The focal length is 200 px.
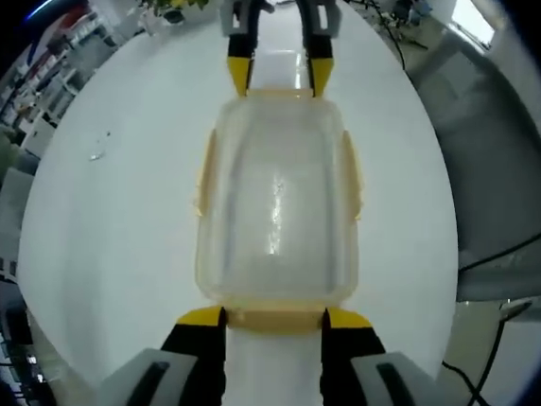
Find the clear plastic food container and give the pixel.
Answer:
(276, 203)

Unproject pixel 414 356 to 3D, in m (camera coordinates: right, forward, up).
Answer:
(0.165, 0.129, -0.171)

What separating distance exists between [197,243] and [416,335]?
0.265 m

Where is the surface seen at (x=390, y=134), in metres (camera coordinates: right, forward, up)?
(0.161, 0.224, 0.095)

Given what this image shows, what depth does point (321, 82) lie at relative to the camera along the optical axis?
0.152 m

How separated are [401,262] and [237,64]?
0.817 ft

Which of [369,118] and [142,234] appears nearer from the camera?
[142,234]

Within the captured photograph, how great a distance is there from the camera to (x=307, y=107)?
0.170 meters

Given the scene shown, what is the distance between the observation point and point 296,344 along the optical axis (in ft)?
0.509

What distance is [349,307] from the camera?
6.42 inches

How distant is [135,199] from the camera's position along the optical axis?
22.6cm

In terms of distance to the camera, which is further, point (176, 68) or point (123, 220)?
point (176, 68)

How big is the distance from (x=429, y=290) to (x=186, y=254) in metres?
0.276

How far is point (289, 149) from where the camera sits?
15.9 centimetres

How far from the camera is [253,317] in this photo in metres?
0.106

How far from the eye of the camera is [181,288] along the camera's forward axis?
0.183 metres

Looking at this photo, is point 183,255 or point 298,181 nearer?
point 298,181

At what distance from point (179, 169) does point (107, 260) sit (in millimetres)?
168
